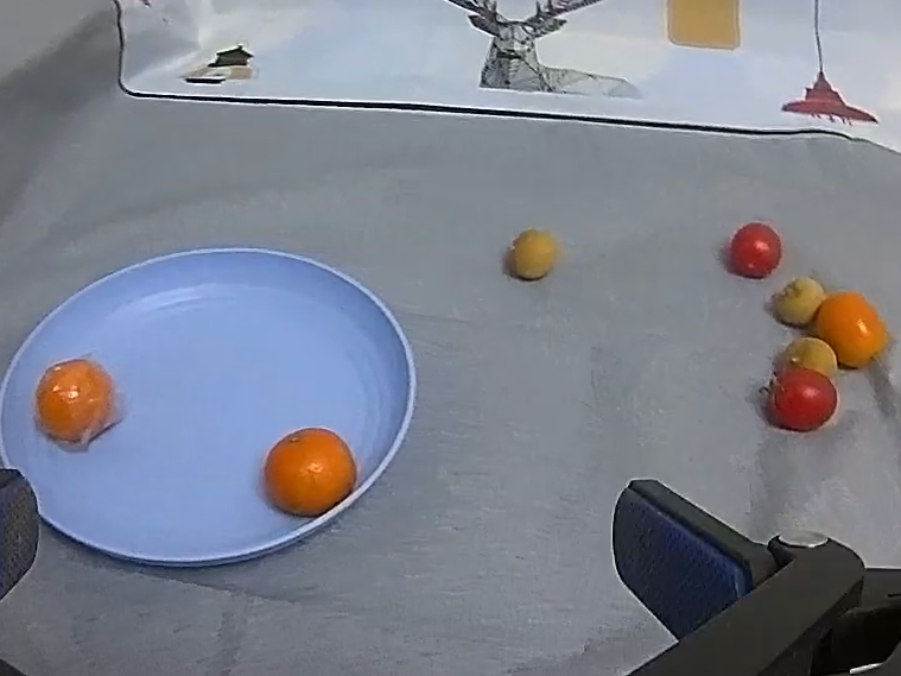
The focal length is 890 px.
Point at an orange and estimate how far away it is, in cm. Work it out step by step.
Location: (311, 465)
Endpoints: (268, 494), (349, 449)
Size in the image = √((349 - 268)² + (494 - 449)²) = 93 px
Physical size ≈ 3.9 cm
Depth = focal length × physical size / size in the image = 890 × 3.9 / 93 = 37.3 cm
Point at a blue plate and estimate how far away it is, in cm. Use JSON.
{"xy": [226, 353], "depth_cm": 45.0}
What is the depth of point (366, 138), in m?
0.610
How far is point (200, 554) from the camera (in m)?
0.343
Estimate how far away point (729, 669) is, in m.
0.065
